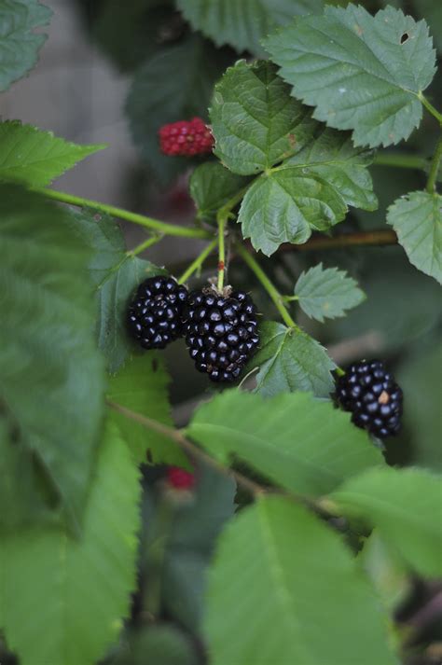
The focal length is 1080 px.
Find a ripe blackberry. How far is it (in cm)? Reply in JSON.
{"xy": [220, 332], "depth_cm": 26.3}
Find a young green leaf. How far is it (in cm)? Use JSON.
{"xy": [284, 438], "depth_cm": 24.3}
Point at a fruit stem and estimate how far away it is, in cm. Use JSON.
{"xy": [123, 214], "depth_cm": 28.5}
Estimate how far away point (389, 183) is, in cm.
37.6
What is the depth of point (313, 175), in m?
0.275
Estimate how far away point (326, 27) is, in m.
0.274
